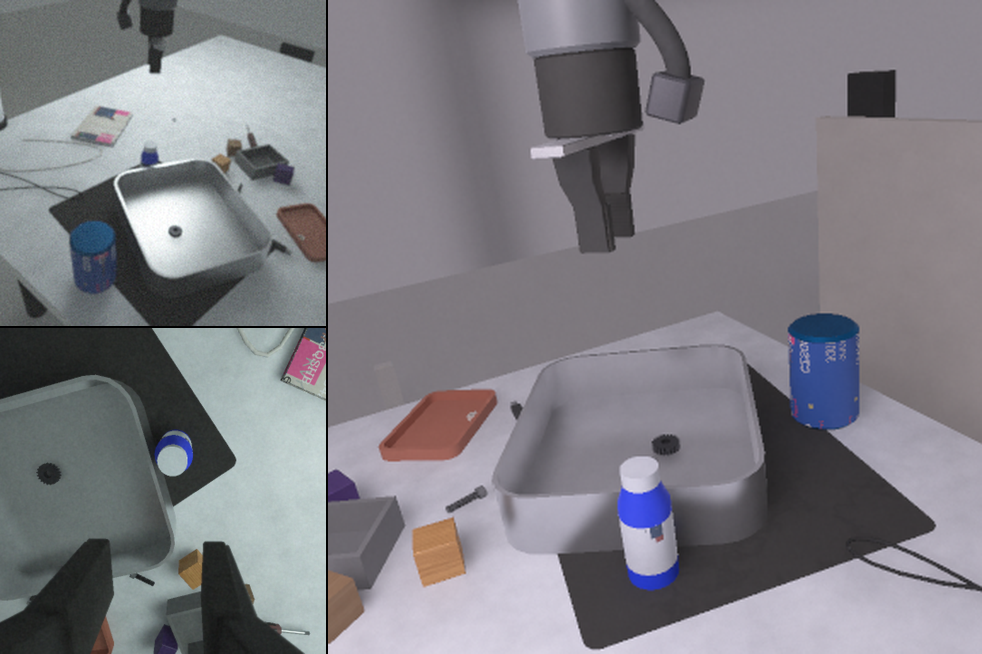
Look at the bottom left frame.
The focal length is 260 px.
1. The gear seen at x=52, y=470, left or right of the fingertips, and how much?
About 17.6 centimetres to the left, I think.
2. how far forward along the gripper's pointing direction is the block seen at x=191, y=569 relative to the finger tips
Roughly 24.7 centimetres ahead of the tips.
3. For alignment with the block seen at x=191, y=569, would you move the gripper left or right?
It's right for the block seen at x=191, y=569.
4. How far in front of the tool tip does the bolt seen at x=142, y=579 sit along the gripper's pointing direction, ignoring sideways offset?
It's 27.3 centimetres.
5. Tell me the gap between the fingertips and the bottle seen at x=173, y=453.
approx 17.9 centimetres
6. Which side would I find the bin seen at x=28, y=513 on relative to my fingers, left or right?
Left!
